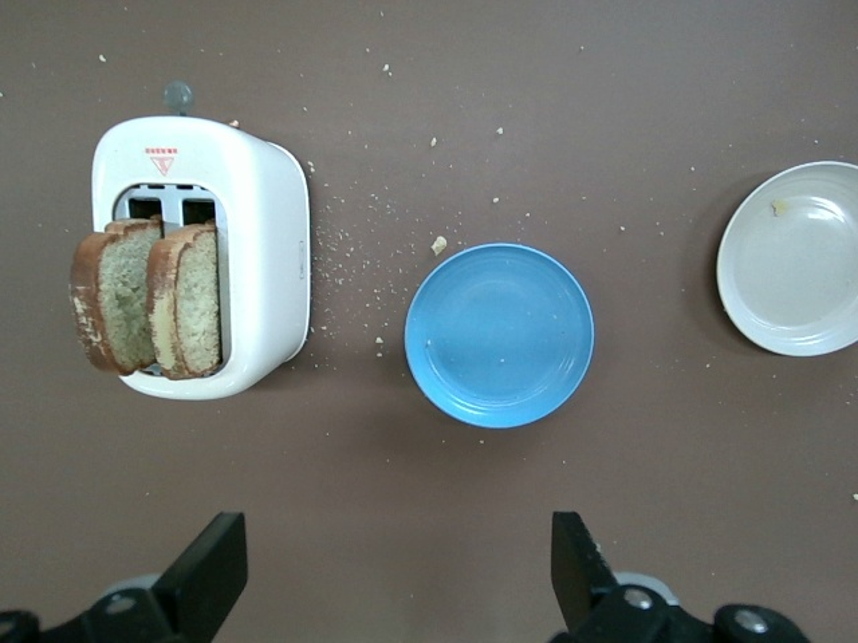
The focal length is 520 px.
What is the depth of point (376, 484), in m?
0.603
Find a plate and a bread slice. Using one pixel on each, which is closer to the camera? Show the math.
Plate: pixel (499, 324), depth ≈ 55.8 cm
Bread slice: pixel (109, 264), depth ≈ 34.2 cm
Comparison: 34.2 < 55.8
Answer: bread slice
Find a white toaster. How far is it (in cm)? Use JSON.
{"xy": [180, 168], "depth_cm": 38.3}
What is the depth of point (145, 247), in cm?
37.9
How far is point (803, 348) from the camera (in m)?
0.544
